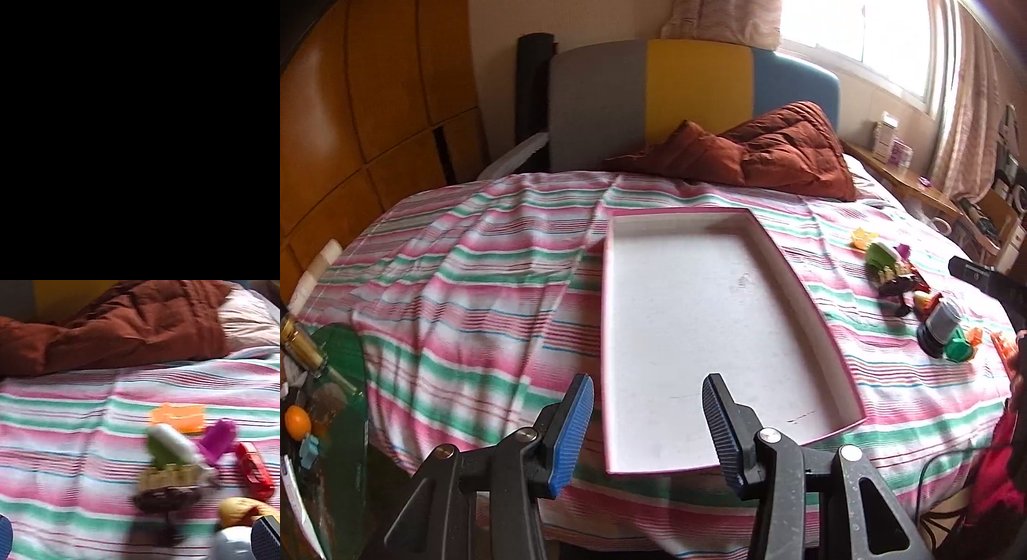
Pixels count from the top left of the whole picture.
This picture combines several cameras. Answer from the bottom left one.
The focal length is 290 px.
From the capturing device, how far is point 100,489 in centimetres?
28.6

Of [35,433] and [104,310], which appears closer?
[35,433]

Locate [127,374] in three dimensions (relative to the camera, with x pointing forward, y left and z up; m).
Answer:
(0.450, 0.020, 0.072)

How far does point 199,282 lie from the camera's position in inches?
21.49

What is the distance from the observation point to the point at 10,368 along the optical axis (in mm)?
452

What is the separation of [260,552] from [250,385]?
369 millimetres

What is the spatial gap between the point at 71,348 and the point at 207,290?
0.312 metres

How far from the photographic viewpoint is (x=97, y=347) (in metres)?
0.453

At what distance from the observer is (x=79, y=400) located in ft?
1.346

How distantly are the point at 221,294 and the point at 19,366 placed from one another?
0.504 meters

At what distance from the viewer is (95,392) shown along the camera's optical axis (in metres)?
0.422

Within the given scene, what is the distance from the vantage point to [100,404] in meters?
0.397

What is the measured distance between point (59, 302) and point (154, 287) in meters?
0.519

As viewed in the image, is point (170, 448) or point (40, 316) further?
point (40, 316)

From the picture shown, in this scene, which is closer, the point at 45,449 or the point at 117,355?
the point at 45,449

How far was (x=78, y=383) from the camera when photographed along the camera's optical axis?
0.445 m

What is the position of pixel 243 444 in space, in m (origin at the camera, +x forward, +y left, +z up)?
(0.301, -0.114, -0.026)

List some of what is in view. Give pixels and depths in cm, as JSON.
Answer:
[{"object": "red toy car", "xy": [254, 470], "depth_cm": 27.5}]
